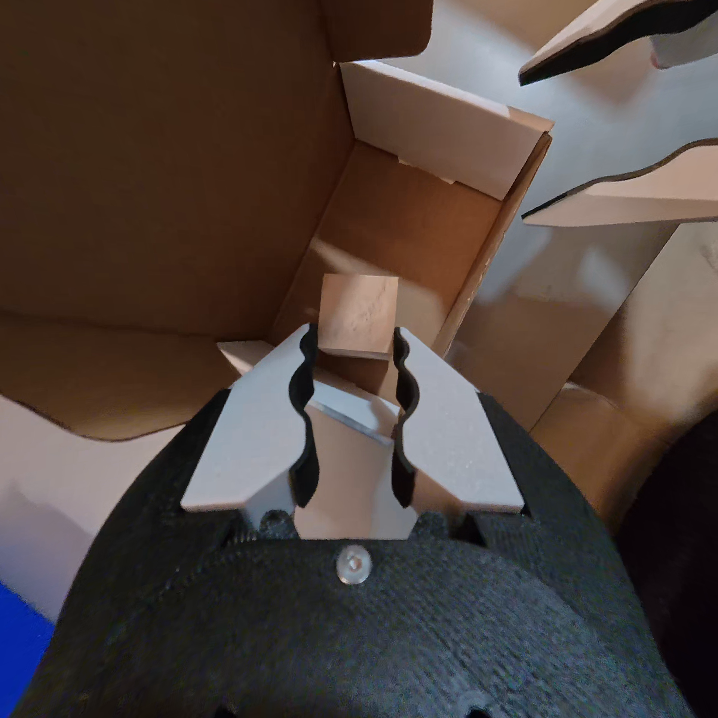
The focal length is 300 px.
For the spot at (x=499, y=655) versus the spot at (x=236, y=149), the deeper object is the spot at (x=236, y=149).
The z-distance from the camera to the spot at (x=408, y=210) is 187 millimeters.
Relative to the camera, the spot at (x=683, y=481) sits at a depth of 193 millimeters.
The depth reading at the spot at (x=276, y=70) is 108 millimeters.
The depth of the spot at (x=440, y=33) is 186 millimeters.
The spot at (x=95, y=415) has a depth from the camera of 69 millimeters.
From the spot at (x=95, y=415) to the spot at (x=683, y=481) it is 303 millimeters.
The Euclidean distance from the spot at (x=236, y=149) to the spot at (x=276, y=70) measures 32 millimeters.
